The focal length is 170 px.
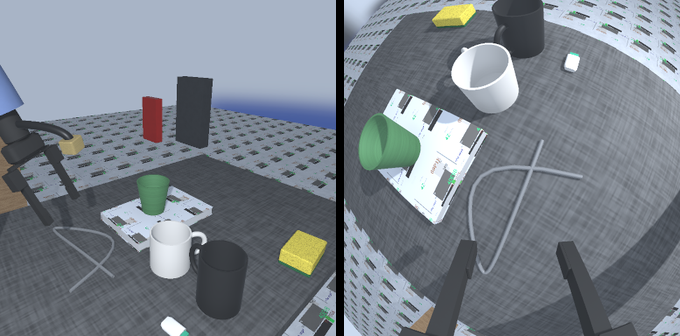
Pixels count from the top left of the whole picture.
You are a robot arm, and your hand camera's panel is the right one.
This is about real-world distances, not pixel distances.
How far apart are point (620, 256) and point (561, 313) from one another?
5.64 inches

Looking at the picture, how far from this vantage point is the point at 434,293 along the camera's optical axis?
0.249 metres

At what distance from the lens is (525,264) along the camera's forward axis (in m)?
0.231

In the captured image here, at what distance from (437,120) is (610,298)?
0.433 meters

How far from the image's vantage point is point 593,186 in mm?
226

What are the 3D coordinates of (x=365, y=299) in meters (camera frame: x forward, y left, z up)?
(1.033, 1.792, -1.654)

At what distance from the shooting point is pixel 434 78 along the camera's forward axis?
11.26 inches

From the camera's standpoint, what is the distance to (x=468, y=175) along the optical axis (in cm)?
25.6

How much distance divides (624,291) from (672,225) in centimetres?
14.5

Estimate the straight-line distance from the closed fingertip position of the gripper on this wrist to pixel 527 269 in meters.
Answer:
0.141

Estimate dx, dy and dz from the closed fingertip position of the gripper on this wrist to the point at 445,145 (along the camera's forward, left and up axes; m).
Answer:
(0.116, 0.108, 0.100)

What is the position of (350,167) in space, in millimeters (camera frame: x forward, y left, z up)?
(316, 451, 1)

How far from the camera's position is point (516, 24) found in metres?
0.178

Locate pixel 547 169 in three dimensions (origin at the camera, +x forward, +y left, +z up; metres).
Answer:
(0.232, -0.050, -0.001)

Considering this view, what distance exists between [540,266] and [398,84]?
480mm

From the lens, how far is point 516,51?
0.803ft

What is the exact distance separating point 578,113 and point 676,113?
22.7 centimetres

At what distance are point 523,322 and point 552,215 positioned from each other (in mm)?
220

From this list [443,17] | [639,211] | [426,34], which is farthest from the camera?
[426,34]

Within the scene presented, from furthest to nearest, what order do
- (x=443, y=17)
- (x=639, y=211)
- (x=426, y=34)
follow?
(x=426, y=34)
(x=443, y=17)
(x=639, y=211)

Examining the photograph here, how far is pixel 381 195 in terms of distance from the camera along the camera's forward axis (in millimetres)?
285

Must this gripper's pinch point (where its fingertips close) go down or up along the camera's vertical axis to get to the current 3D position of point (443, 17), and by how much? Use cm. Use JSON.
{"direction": "up", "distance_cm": 43.2}

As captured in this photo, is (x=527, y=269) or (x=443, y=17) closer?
(x=527, y=269)

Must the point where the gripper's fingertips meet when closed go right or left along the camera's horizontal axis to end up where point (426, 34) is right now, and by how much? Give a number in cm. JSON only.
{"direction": "left", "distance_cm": 23.1}

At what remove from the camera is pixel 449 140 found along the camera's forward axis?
242 mm
